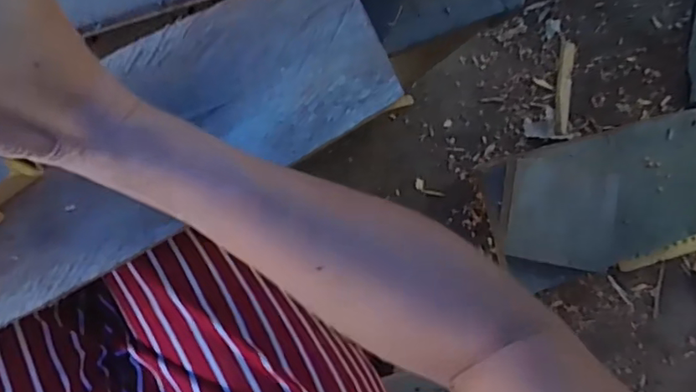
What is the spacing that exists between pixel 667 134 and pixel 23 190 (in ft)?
3.527

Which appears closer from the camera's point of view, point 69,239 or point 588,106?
point 69,239

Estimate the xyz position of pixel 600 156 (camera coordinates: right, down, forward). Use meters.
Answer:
(0.458, -0.072, 1.029)

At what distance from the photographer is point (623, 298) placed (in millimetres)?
1182

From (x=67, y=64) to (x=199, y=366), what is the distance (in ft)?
0.945

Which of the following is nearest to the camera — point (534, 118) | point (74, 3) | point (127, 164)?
point (127, 164)

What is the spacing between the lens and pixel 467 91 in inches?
44.04

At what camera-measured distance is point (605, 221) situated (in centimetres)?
101.8

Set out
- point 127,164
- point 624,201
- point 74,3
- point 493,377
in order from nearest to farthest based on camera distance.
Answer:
point 127,164 < point 493,377 < point 74,3 < point 624,201

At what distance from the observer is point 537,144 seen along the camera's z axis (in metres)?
1.142

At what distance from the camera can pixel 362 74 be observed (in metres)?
0.381

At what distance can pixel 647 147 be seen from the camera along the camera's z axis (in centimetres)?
105.4

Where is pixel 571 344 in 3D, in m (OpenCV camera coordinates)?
(0.101, 0.067, 0.256)

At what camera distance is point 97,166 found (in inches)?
7.52

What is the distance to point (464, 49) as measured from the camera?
1.126 metres

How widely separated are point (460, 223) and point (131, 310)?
2.591 feet

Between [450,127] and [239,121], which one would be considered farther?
[450,127]

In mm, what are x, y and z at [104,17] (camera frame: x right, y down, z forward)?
(-152, -111, 335)

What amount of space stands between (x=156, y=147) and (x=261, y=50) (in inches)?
7.42

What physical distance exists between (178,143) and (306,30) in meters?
0.199

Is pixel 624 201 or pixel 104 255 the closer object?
pixel 104 255

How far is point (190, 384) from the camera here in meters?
0.402

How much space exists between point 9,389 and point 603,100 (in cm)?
114.3
